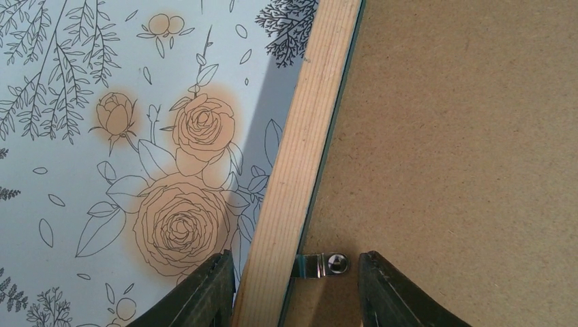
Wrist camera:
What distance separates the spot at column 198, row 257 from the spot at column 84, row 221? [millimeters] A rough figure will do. 50 millimetres
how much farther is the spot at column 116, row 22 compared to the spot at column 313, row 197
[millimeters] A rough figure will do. 27 millimetres
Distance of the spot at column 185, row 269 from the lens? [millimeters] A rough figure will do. 114 millimetres
